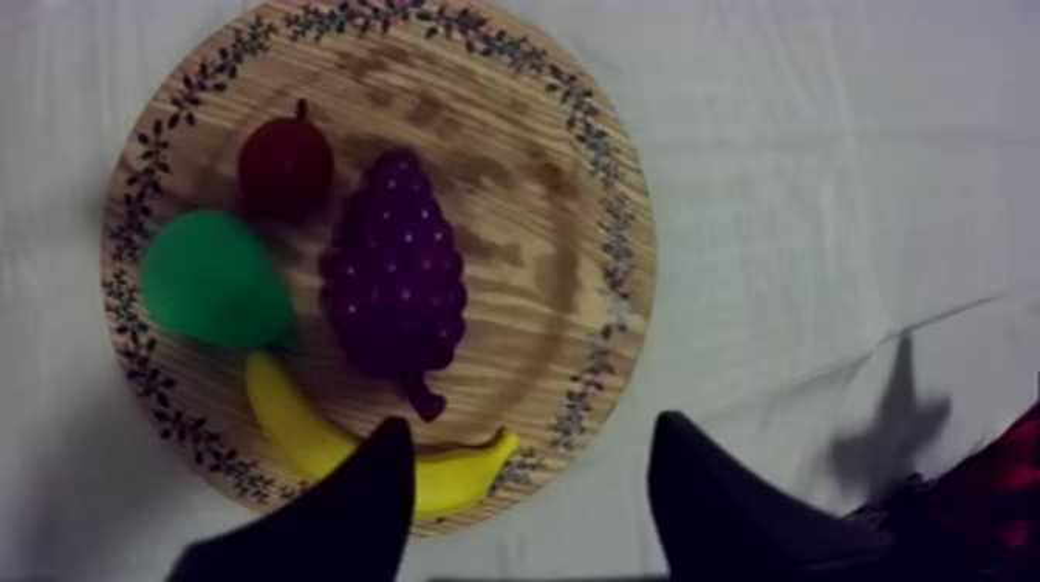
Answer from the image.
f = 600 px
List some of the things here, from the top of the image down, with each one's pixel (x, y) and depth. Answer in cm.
dark red object: [285, 166]; 27.0 cm
round wooden plate: [540, 184]; 34.6 cm
green toy pear: [205, 276]; 24.8 cm
purple grape bunch: [395, 296]; 28.0 cm
yellow banana: [457, 480]; 30.8 cm

